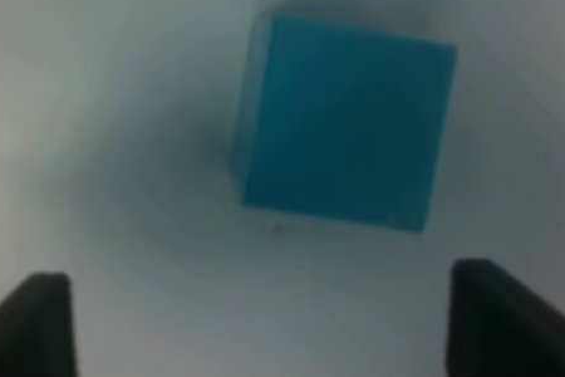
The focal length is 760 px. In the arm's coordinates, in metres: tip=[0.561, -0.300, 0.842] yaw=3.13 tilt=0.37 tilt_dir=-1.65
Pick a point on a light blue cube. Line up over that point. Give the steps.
Light blue cube: at (344, 126)
Where the gripper would land: (217, 217)
Gap right in the image: about 0.024 m
Gap up in the image: about 0.026 m
Image right, in the arm's axes = (cos(yaw), sin(yaw)) = (cos(3.13), sin(3.13)) = (-1.000, 0.012)
Image up, in the arm's axes = (-sin(yaw), cos(yaw)) = (-0.012, -1.000)
Move = gap right * image right + gap up * image up = 0.024 * (-1.000, 0.012) + 0.026 * (-0.012, -1.000) = (-0.024, -0.026) m
Goal = tip + move = (0.561, -0.300) + (-0.024, -0.026) = (0.537, -0.326) m
Length of the move = sqrt((-0.024)^2 + (-0.026)^2) = 0.035 m
Lined up before the move (within 0.02 m)? 0.035 >= 0.02, so no
